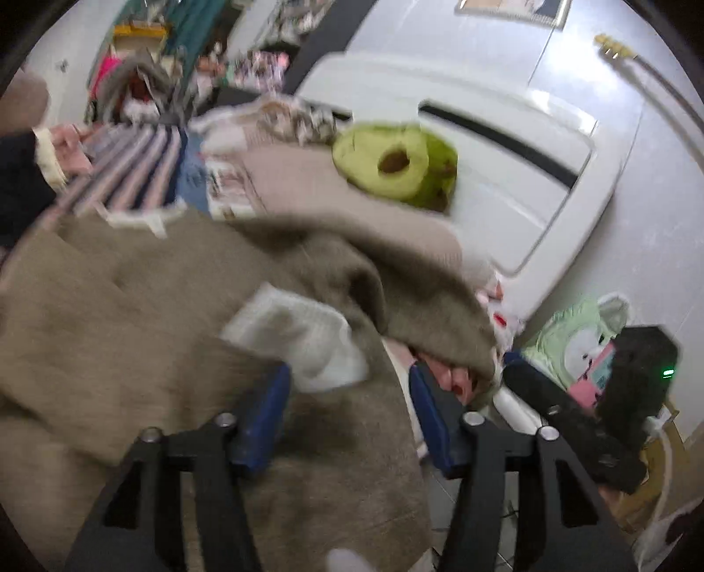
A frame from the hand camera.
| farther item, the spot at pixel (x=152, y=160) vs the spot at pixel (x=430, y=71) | The spot at pixel (x=430, y=71) |
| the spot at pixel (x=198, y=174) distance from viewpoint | 0.571m |
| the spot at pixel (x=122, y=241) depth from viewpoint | 0.260m |
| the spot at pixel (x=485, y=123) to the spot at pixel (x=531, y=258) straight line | 0.388m |
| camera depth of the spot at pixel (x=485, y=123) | 0.552m |
